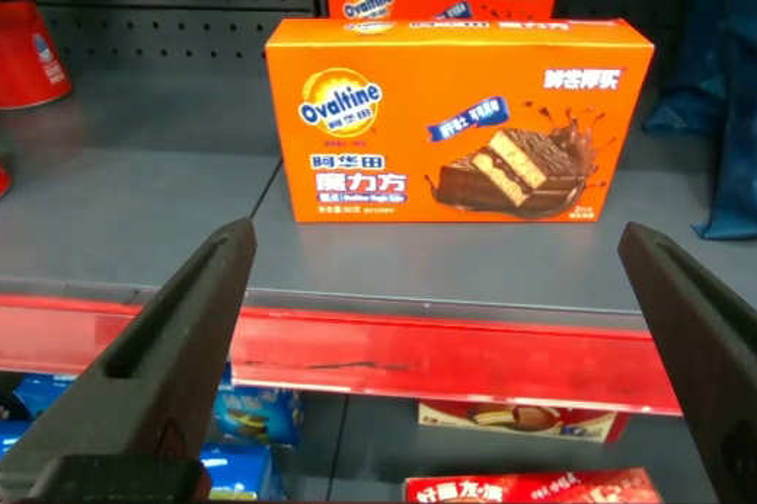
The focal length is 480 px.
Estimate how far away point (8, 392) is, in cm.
56.0
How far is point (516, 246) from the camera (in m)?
0.273
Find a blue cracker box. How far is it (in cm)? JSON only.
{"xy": [258, 412], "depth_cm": 57.2}
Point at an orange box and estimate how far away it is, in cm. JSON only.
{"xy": [453, 120], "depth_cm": 24.5}
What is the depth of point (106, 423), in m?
0.064
